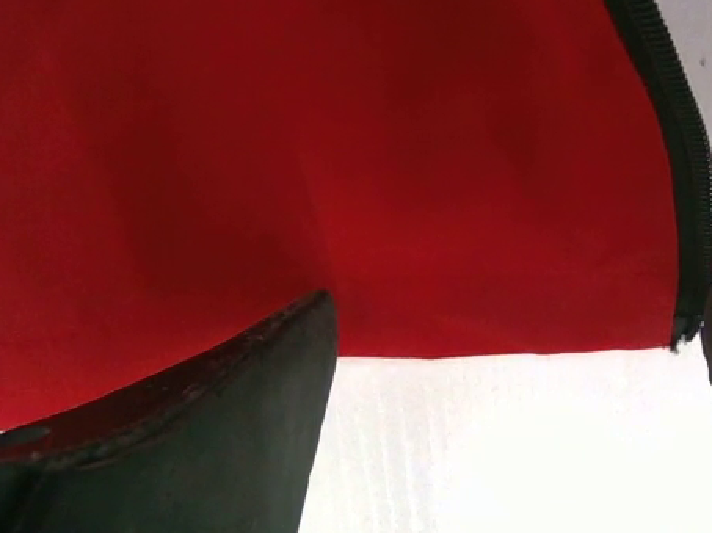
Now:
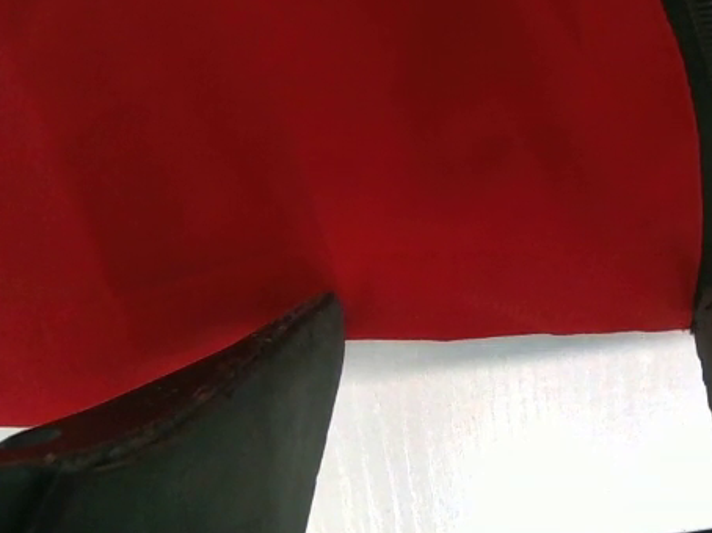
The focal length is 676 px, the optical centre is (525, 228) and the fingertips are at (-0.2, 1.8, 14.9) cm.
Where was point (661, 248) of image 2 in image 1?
[632, 278]
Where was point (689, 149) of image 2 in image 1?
[660, 184]
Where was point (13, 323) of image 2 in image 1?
[11, 332]
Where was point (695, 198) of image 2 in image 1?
[666, 230]
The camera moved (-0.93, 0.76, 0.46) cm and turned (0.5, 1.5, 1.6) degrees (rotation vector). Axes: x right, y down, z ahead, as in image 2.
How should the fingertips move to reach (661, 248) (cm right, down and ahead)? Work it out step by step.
Same point in image 1: (632, 278)
Lens distortion: small
With the camera's turn undone = (632, 278) rotated by (-0.5, -1.5, -1.6) degrees = (615, 281)
Shift in x = 615 - 661 = -46 px
Pixels from centre = 615 - 525 = 90 px
Depth = (focal length × move right - pixels from centre × move ahead) / shift = (676 × (-0.93) - 90 × 0.46) / (-46) = (-628.68 - 41.4) / (-46) = -670.08 / (-46) = 14.6 cm
Right of the camera = (x - centre x) × depth / focal length = (661 - 525) × 14.6 / 676 = 2.9 cm
Down from the camera = (y - centre y) × depth / focal length = (248 - 228) × 14.6 / 676 = 0.4 cm
Offset = (right, down, depth) - fingertips = (2.9, 0.4, 14.6) - (-0.2, 1.8, 14.9) = (3.1, -1.4, -0.3) cm
Is that point where the fingertips would close? maybe
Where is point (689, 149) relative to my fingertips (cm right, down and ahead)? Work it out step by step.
Same point in image 1: (660, 184)
Lens distortion: small
With the camera's turn undone = (660, 184) rotated by (-0.5, -1.5, -1.6) degrees = (640, 187)
Shift in x = 640 - 689 = -49 px
Pixels from centre = 640 - 525 = 115 px
Depth = (focal length × move right - pixels from centre × move ahead) / shift = (676 × (-0.93) - 115 × 0.46) / (-49) = (-628.68 - 52.9) / (-49) = -681.58 / (-49) = 13.9 cm
Right of the camera = (x - centre x) × depth / focal length = (689 - 525) × 13.9 / 676 = 3.4 cm
Down from the camera = (y - centre y) × depth / focal length = (149 - 228) × 13.9 / 676 = -1.6 cm
Offset = (right, down, depth) - fingertips = (3.4, -1.6, 13.9) - (-0.2, 1.8, 14.9) = (3.6, -3.4, -1.0) cm
Is that point where the fingertips would close? no
